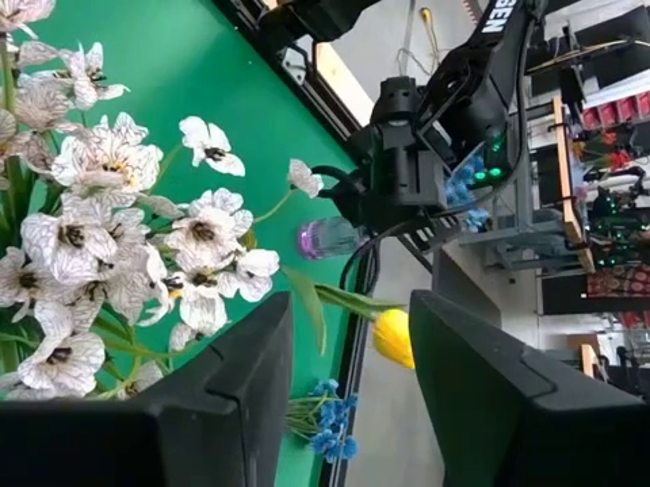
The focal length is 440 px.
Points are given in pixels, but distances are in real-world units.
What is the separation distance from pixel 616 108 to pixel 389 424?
11.750 ft

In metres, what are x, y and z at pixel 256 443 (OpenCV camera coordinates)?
(-0.011, 0.031, 0.068)

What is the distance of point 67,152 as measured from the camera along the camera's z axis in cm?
13.5

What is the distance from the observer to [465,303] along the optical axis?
11.339 ft

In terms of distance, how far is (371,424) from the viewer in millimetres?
2219

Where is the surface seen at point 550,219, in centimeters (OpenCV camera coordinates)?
(176.0, -18.6, 347.8)

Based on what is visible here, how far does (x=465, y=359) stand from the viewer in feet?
0.266

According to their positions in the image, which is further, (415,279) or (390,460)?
(415,279)

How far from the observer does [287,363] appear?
9.4 cm

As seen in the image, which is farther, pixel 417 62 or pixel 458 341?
pixel 417 62

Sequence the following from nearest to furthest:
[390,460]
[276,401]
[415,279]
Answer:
[276,401], [390,460], [415,279]

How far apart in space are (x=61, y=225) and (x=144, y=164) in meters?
0.036

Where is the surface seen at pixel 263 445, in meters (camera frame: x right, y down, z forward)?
(-0.010, 0.034, 0.072)

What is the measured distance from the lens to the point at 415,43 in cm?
360.6

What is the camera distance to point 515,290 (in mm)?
4412

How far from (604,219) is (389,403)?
2.532 meters

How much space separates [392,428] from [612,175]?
286.0 cm

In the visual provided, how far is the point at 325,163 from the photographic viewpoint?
80.5cm

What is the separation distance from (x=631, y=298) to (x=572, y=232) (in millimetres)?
1367

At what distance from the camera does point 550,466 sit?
0.059 metres

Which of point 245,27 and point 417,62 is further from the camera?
point 417,62

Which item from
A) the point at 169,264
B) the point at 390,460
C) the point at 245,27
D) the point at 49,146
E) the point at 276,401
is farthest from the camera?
the point at 390,460

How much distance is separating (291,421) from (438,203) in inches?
15.21
